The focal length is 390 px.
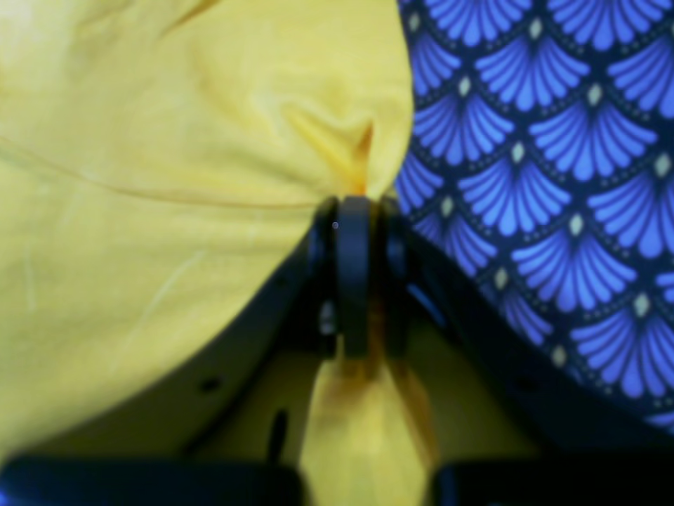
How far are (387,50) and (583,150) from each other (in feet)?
0.24

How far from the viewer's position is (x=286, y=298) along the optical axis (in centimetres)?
8.1

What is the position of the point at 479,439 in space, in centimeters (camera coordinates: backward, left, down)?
(-6.4, -2.5, 3.2)

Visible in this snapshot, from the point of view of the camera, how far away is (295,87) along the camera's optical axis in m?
0.14

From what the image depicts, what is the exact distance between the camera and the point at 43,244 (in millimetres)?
165

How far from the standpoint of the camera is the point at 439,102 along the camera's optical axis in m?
0.13

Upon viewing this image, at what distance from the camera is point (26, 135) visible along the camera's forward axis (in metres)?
0.17

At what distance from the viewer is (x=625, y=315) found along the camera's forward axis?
10.6 cm

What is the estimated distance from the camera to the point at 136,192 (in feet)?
0.51

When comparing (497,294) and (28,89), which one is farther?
(28,89)

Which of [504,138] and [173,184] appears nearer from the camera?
[504,138]

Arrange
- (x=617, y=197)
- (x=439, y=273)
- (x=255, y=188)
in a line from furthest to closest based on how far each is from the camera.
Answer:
(x=255, y=188)
(x=617, y=197)
(x=439, y=273)

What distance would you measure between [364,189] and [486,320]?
73 millimetres

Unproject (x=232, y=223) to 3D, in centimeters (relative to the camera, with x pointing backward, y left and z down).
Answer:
(-14.2, 3.7, -1.1)

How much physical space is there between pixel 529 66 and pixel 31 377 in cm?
20.9

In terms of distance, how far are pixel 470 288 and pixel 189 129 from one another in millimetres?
122

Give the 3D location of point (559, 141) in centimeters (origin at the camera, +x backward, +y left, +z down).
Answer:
(-11.3, -6.9, -3.5)

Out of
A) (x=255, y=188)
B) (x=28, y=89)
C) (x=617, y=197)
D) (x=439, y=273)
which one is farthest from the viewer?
(x=28, y=89)

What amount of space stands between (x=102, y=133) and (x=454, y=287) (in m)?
0.16

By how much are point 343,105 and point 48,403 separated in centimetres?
15.4

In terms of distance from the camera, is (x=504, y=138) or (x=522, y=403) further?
(x=504, y=138)

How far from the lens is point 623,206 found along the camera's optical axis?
0.11 m

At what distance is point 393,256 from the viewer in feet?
0.30
